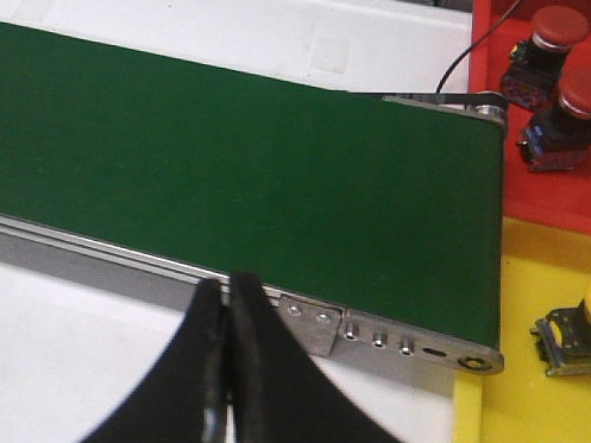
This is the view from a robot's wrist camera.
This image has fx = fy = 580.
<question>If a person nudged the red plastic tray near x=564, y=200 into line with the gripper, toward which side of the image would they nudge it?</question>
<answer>left</answer>
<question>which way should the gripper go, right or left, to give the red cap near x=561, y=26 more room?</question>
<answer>left</answer>
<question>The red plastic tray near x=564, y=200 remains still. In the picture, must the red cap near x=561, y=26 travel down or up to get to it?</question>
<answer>down</answer>
